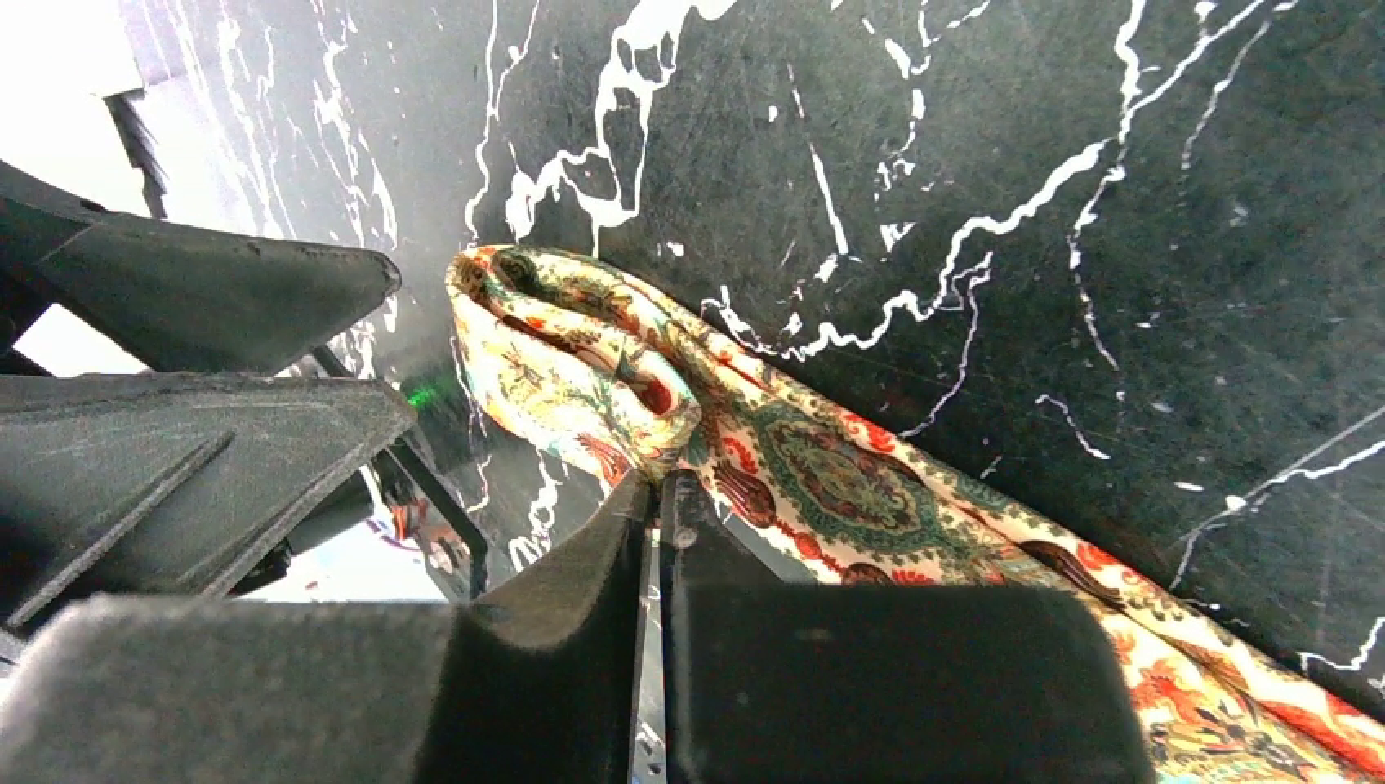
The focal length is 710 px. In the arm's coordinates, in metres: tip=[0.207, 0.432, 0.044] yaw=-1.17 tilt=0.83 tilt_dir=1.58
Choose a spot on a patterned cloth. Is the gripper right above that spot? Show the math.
Patterned cloth: pixel (608, 376)
Spot straight below the gripper: (707, 451)
Gap right in the image ≈ -0.011 m
Gap up in the image ≈ 0.023 m
Image right, in the arm's axes = (cos(yaw), sin(yaw)) = (cos(-1.17), sin(-1.17)) = (0.390, -0.921)
Image up, in the arm's axes = (-sin(yaw), cos(yaw)) = (0.921, 0.390)
Move = gap right · image right + gap up · image up = -0.011 · (0.390, -0.921) + 0.023 · (0.921, 0.390) = (0.017, 0.019) m
Target = tip + move = (0.207, 0.432) + (0.017, 0.019) = (0.224, 0.451) m
Length of the move = √(0.017² + 0.019²) = 0.025 m
Lined up (within 0.02 m)? 0.025 ≥ 0.02, so no
